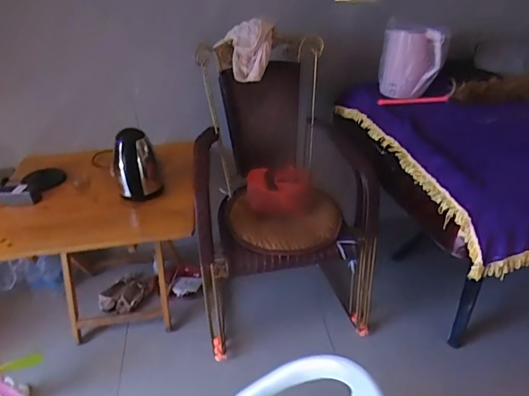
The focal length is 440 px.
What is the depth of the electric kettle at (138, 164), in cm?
144.3
